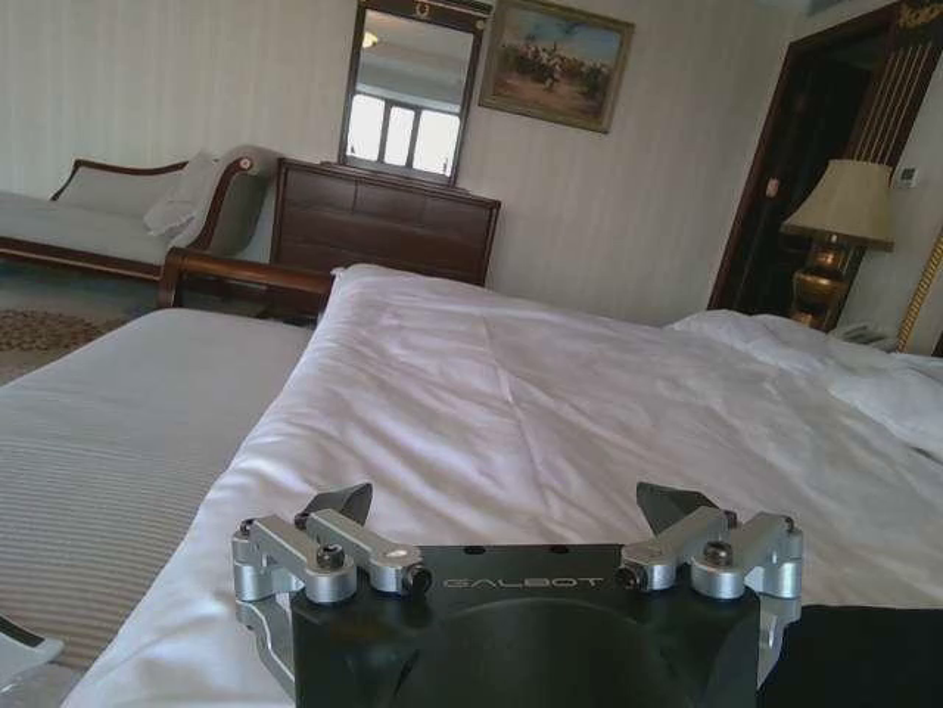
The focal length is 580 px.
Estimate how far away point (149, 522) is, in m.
0.677
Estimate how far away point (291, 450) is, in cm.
56.5
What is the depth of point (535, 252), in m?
3.627
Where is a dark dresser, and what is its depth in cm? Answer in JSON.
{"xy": [339, 214], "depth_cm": 299.0}
